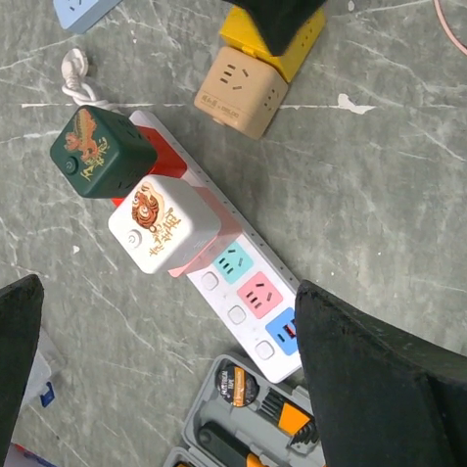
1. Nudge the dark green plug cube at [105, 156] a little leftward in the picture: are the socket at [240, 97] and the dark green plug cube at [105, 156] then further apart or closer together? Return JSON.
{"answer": "further apart"}
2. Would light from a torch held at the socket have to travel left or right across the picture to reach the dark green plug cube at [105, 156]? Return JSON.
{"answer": "left"}
